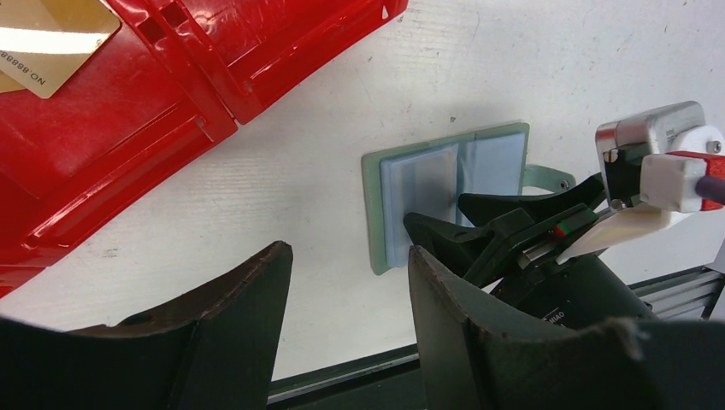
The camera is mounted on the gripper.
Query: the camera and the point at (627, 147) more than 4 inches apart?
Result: yes
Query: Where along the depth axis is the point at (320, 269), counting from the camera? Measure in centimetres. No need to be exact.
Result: Somewhere near 29 centimetres.
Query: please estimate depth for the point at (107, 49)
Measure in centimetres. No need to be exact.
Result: Approximately 19 centimetres.
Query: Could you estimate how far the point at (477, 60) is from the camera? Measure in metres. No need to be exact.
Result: Approximately 0.28 metres.
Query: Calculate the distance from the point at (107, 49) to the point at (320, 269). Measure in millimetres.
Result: 195 millimetres
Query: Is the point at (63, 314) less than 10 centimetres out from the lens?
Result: no
